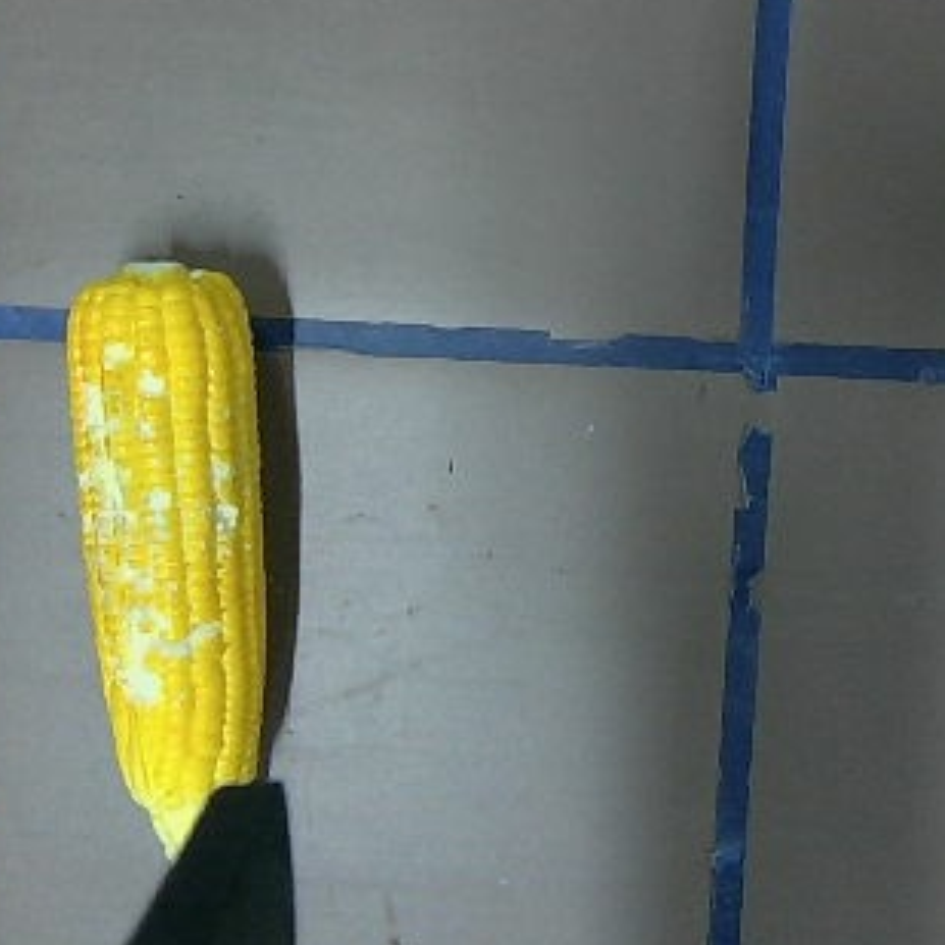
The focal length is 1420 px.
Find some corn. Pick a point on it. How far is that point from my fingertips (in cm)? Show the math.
Where the fingertips would meet: at (711, 810), depth ≈ 16.0 cm
Corn: at (160, 350), depth ≈ 38.0 cm
Forward = object depth - fingertip depth = 38.0 - 16.0 = 22.0 cm
Right of the fingertips ≈ -13.0 cm
Down from the fingertips ≈ -4.5 cm
Total distance = √(forward² + right² + down²) = √(22.0² + (-13.0)² + (-4.5)²) = 25.9 cm
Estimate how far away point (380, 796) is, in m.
0.442
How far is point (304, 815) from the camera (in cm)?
44.3
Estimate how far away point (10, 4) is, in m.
0.415
